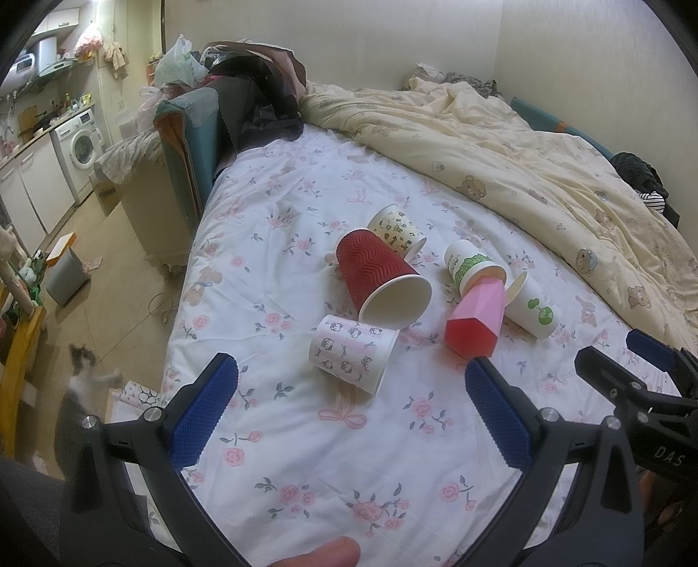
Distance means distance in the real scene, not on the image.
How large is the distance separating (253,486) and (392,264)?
25.4cm

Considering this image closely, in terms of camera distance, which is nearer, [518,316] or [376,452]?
[376,452]

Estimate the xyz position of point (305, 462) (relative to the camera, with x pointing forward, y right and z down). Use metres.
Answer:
(0.197, -0.041, 0.162)

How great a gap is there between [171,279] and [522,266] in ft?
3.77

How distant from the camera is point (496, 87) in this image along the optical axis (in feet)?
3.89

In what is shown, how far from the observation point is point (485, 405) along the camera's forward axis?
0.09 m

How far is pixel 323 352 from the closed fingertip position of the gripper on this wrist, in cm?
11.2

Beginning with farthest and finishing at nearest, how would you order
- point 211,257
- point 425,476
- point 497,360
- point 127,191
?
1. point 127,191
2. point 211,257
3. point 497,360
4. point 425,476

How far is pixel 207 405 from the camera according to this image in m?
0.08

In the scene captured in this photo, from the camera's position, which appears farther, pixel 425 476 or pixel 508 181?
pixel 508 181

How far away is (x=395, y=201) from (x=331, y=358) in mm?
372

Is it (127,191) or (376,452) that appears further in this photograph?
(127,191)

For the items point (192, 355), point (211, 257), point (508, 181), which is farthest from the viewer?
point (508, 181)

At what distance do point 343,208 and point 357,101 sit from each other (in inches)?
20.73

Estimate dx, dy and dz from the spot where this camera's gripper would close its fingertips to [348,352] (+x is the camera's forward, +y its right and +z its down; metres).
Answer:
(0.097, -0.002, 0.028)

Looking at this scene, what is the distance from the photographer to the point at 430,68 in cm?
117.4

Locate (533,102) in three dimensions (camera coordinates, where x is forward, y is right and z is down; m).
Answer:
(1.001, 1.032, -1.004)

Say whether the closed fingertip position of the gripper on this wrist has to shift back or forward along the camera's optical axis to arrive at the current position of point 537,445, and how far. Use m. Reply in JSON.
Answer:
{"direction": "back", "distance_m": 0.078}

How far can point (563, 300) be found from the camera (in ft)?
1.14

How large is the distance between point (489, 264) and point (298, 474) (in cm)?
31.6

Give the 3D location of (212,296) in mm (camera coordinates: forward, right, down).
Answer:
(296, -168, 20)

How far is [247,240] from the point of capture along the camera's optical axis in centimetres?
38.0

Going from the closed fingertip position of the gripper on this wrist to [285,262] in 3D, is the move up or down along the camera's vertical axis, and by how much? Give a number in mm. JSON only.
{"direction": "up", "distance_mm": 59}

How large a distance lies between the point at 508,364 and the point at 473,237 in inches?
10.16

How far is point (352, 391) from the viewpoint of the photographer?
0.839 feet

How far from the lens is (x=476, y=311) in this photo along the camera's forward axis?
10.36 inches

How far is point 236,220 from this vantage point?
406 millimetres
